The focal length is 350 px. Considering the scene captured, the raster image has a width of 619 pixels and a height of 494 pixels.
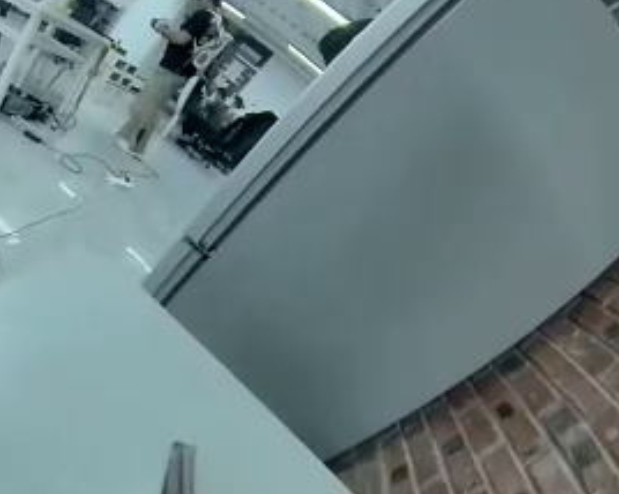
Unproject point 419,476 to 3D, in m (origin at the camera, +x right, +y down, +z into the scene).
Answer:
(0.237, 0.407, 0.590)

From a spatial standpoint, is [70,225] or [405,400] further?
[70,225]

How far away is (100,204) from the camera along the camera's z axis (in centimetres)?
197.2

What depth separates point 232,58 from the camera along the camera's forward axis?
5.586m

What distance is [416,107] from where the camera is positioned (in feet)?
1.854

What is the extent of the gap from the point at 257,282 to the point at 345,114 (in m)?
0.302

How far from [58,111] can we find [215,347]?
2.784 meters

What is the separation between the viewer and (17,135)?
178.6 cm

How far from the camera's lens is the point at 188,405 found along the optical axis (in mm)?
205

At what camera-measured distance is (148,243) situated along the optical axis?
2.101 m

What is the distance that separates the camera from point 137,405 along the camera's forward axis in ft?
0.574

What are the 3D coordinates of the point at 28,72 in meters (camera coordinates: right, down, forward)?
(-2.048, -1.611, 2.262)

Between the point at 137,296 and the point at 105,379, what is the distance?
0.085 metres

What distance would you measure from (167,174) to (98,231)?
6.387ft

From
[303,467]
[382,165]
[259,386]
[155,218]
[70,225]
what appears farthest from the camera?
[155,218]

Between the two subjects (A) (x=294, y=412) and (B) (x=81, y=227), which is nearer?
(A) (x=294, y=412)

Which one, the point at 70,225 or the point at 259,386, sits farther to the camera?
the point at 70,225

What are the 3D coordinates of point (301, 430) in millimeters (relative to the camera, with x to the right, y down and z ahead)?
(2, 377, 680)

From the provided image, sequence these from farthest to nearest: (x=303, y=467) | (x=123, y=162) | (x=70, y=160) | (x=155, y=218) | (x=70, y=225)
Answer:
(x=123, y=162), (x=155, y=218), (x=70, y=160), (x=70, y=225), (x=303, y=467)

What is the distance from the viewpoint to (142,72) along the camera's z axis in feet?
15.397

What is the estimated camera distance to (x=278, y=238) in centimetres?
60.1

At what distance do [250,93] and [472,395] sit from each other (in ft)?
19.208

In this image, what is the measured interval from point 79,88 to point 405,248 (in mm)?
3053
